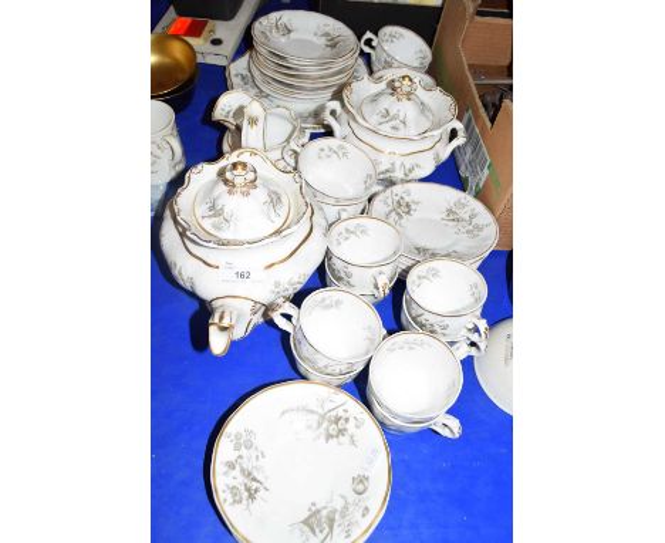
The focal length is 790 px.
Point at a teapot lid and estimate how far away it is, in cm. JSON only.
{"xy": [240, 205], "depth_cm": 82.4}
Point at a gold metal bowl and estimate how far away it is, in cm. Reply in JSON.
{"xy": [171, 64], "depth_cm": 122.4}
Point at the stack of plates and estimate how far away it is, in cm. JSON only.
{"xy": [301, 56], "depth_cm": 124.1}
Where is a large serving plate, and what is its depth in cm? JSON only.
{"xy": [270, 100], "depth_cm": 119.1}
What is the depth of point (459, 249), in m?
1.060
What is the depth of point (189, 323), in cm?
100.3
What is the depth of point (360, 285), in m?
0.970
